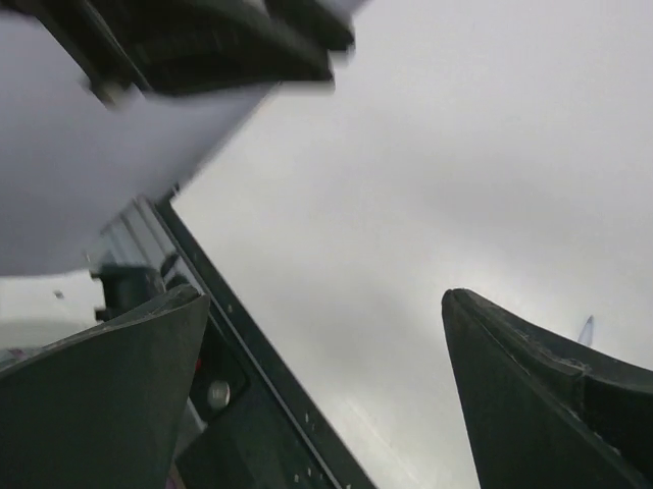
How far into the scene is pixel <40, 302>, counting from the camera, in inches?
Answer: ~15.0 inches
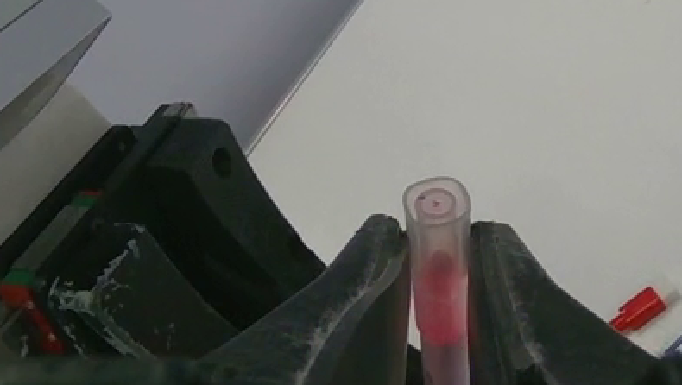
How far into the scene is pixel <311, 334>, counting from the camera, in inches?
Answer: ~3.5 inches
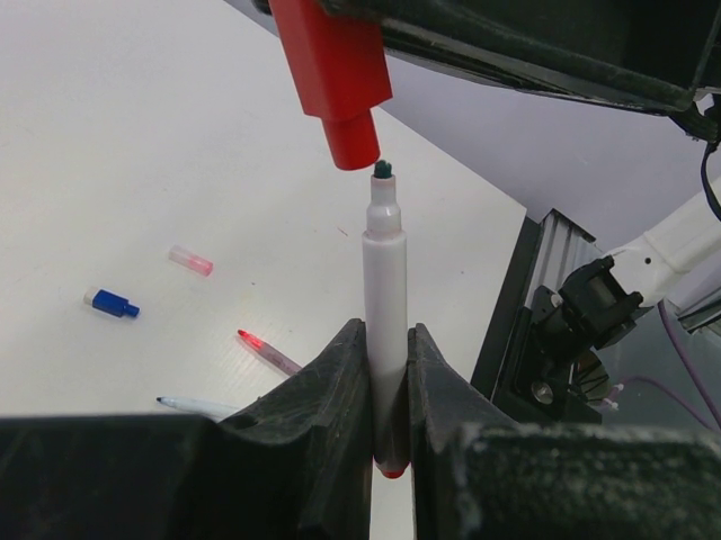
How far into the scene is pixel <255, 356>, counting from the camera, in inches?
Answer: ~17.5 inches
